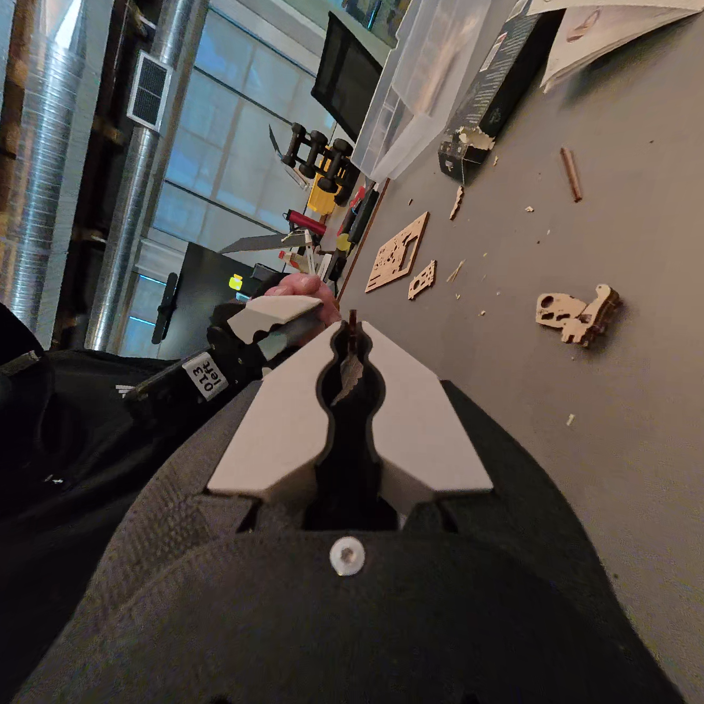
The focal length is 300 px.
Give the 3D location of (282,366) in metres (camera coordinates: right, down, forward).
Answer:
(-0.024, 0.005, 0.101)

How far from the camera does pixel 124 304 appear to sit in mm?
4588

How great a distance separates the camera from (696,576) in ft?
0.32

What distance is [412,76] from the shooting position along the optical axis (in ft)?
1.39

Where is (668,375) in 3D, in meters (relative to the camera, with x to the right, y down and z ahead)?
(0.130, 0.010, 0.121)

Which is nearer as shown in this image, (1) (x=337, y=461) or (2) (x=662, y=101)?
(2) (x=662, y=101)

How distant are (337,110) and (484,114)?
1.74 meters

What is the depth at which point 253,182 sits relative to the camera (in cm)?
458.8

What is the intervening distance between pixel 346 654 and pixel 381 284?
46.3cm

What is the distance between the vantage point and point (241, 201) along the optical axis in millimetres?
4639

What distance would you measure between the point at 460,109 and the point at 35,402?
0.52m

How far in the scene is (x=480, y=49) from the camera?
0.43m

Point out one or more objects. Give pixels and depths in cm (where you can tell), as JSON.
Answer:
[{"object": "partly built wooden assembly", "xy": [575, 314], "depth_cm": 16.1}, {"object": "clear plastic bin", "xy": [415, 87]}, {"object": "wooden rod", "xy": [570, 173], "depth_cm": 19.7}, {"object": "cut-out wooden sheet", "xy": [396, 253], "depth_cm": 45.9}, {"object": "small wooden plate", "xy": [422, 280], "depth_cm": 34.7}, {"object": "dark box", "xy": [480, 114], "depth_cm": 29.9}]

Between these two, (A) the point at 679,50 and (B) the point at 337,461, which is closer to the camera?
(A) the point at 679,50

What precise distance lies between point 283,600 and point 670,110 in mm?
266

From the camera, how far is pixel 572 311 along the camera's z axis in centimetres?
16.3

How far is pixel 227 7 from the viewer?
12.581ft

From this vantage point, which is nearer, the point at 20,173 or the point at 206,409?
the point at 206,409
